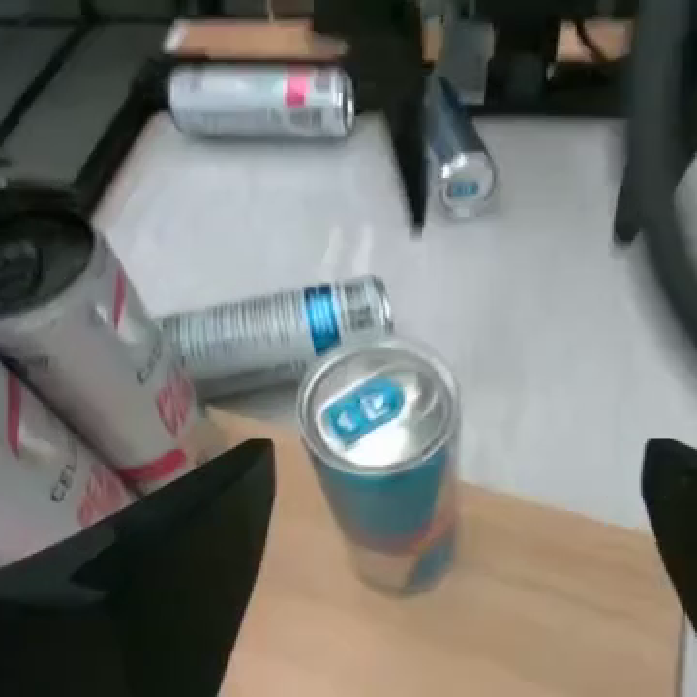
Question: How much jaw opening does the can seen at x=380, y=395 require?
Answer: 4.5 centimetres

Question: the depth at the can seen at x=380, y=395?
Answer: 19.4 centimetres

